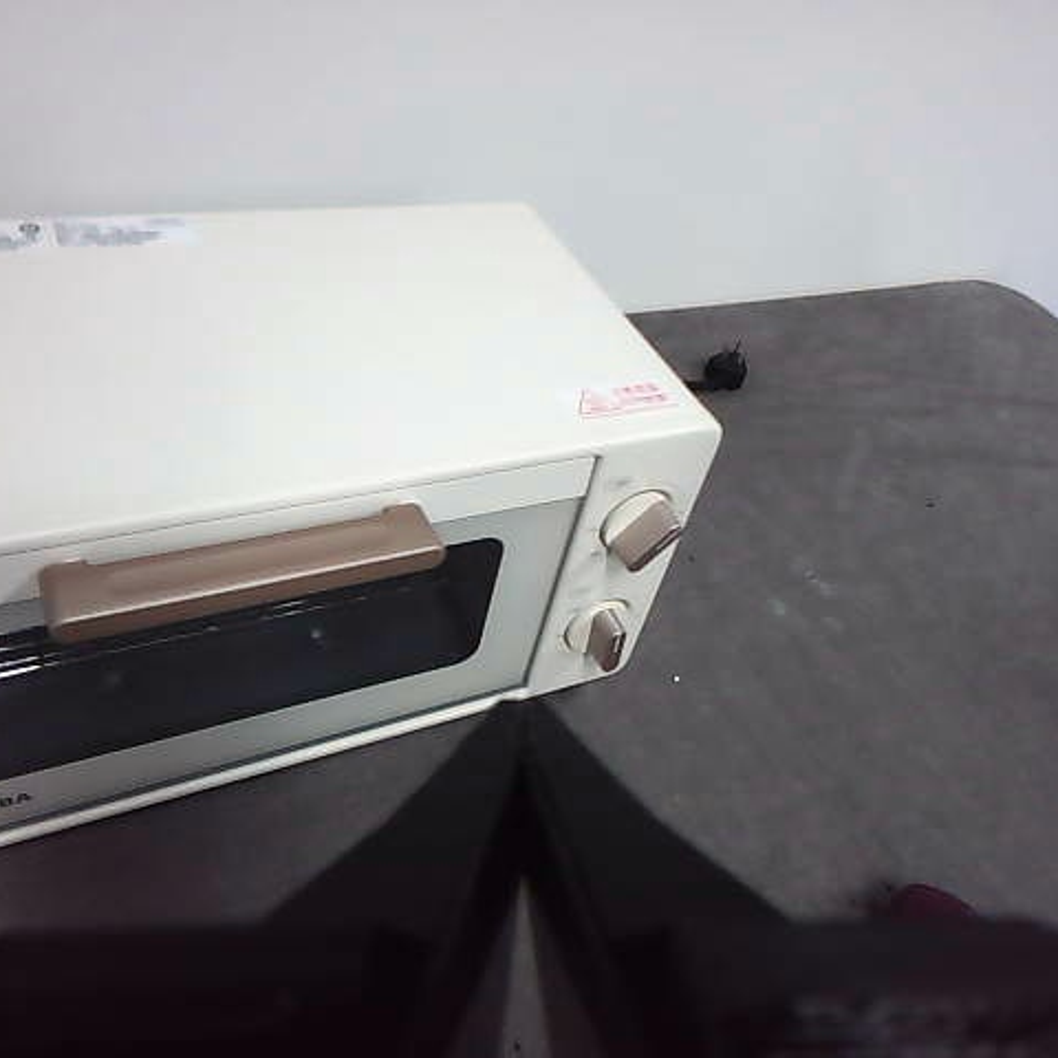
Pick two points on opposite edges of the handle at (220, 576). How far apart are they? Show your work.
Actual size ≈ 13.1 cm
Opposite edges: (45, 606), (436, 539)
Apparent size = √((436 − 45)² + (606 − 539)²) = 397 px
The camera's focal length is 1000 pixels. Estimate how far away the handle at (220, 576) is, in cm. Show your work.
Depth = focal length × actual size ÷ apparent size = 1000 × 13.1 ÷ 397 = 33.0 cm
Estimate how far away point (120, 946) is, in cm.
5.7
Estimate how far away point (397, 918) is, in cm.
7.9
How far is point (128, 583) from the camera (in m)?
0.328
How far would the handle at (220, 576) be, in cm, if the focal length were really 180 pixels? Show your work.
Depth = focal length × actual size ÷ apparent size = 180 × 13.1 ÷ 397 = 5.9 cm
